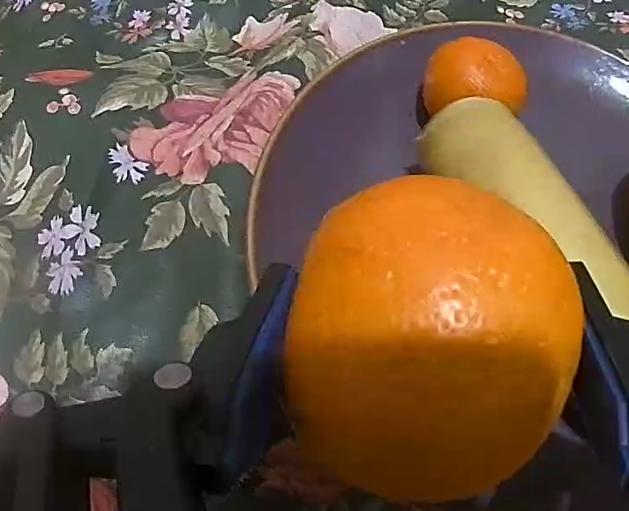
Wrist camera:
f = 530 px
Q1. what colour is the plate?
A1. The plate is dark purple with a thin tan rim.

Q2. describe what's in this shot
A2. A gripper with dark jaws is around a big orange fruit, with a smaller orange fruit and a long yellow item on a plate behind it, all on a floral tablecloth.

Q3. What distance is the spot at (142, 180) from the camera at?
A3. 15.8 cm

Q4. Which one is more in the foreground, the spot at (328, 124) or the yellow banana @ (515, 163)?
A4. The yellow banana @ (515, 163)

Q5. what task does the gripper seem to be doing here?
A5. It seems to be picking up or placing a large orange citrus fruit at a plate.

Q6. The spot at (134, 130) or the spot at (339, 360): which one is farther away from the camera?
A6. The spot at (134, 130)

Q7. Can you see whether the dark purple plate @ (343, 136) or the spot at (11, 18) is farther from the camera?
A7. The spot at (11, 18)

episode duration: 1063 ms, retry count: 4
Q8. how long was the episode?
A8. The episode lasted 1063 ms.

